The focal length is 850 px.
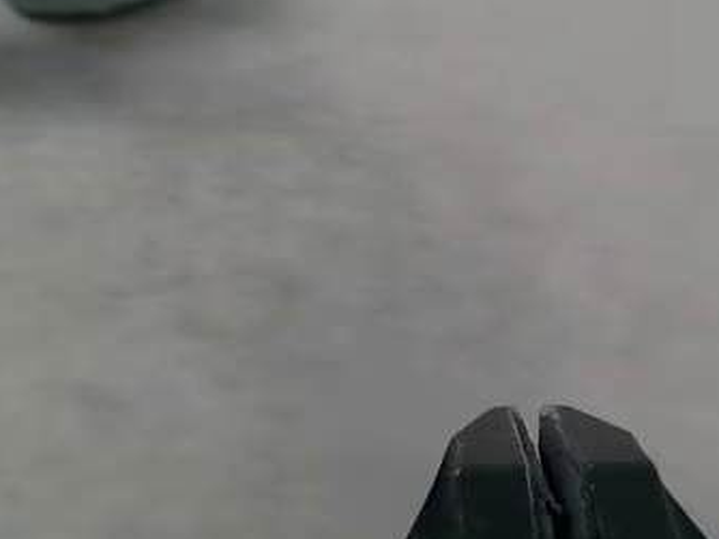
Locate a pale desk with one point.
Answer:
(659, 153)

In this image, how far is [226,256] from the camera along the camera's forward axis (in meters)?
0.236

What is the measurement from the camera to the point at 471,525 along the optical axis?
6.7cm

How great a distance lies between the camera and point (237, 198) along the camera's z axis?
25.3 centimetres

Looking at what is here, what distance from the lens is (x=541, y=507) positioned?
0.070 m

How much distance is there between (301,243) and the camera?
9.24 inches

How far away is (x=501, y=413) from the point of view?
0.290 ft

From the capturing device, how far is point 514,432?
81 millimetres
